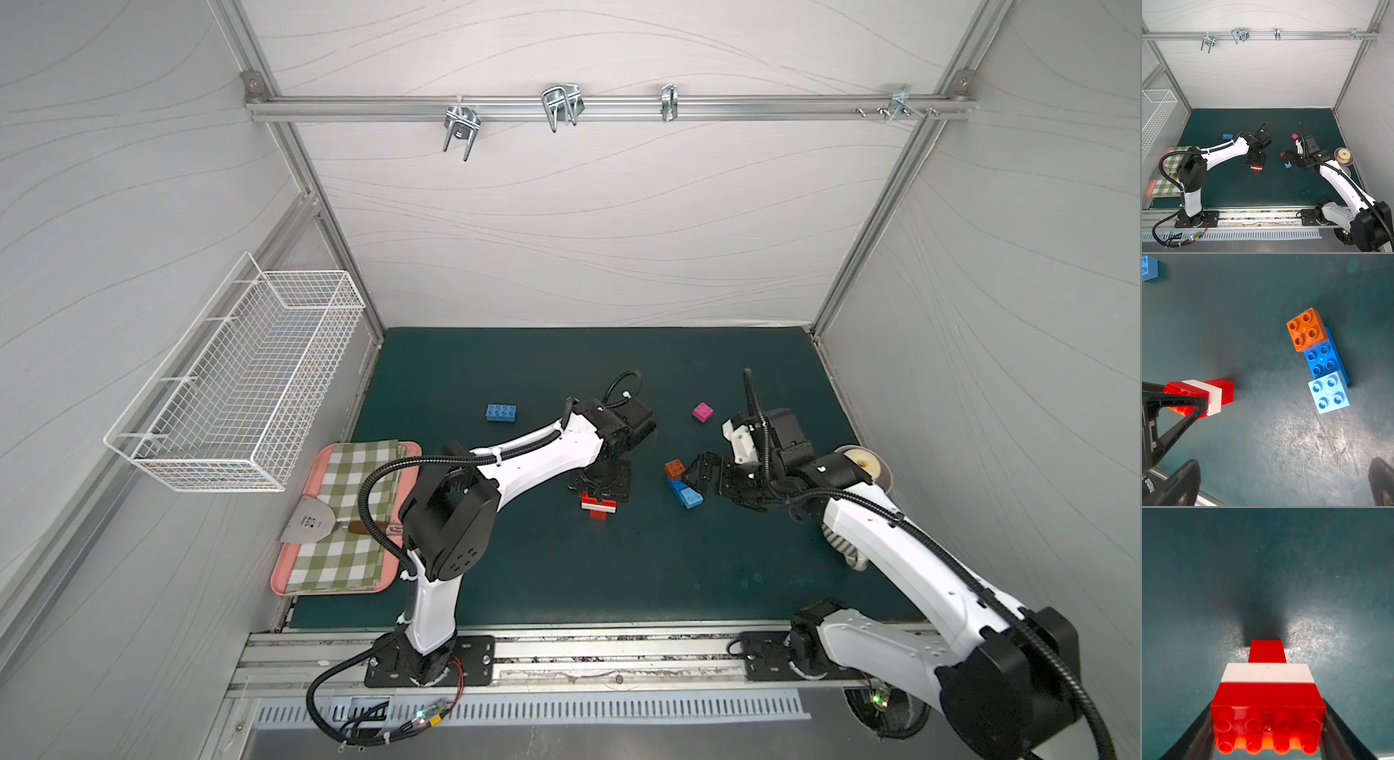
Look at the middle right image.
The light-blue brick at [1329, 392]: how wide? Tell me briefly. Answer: 34 mm, roughly.
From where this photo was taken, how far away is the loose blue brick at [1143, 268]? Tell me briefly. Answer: 358 mm or so.
